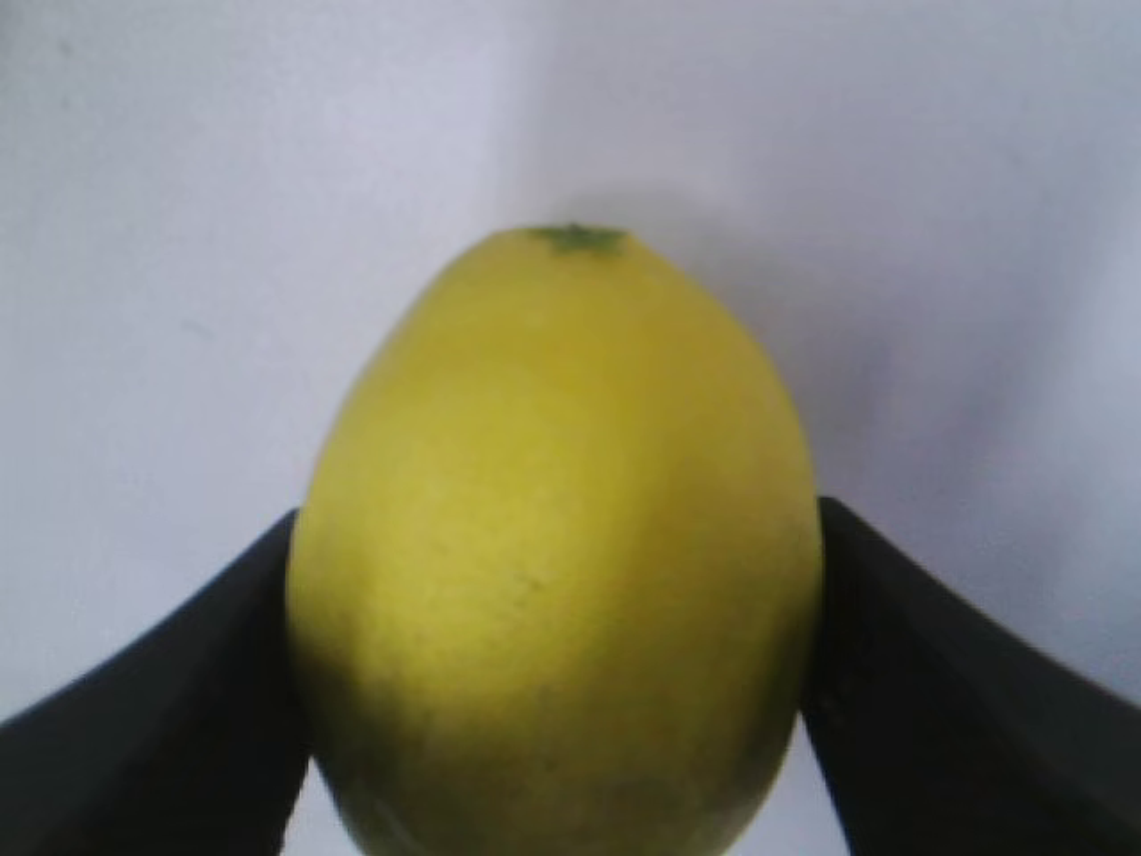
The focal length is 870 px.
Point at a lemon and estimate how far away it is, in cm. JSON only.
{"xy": [553, 598], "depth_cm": 8.0}
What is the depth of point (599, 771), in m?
0.082
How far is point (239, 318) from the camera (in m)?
0.149
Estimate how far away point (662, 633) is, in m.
0.083
